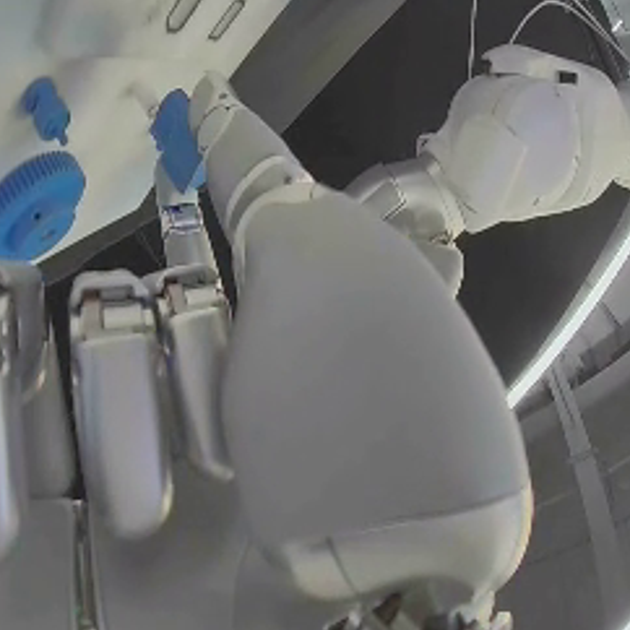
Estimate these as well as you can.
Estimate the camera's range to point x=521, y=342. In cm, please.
Point x=521, y=342 sits about 121.6 centimeters away.
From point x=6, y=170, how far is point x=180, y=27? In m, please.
Somewhere around 0.094 meters.
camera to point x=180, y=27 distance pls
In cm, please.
12.3 centimeters from the camera.
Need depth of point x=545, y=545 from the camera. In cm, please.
The depth is 214.4 centimeters.
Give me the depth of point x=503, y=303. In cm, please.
I'd say 116.0 centimeters.
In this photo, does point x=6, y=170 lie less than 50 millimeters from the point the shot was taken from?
no
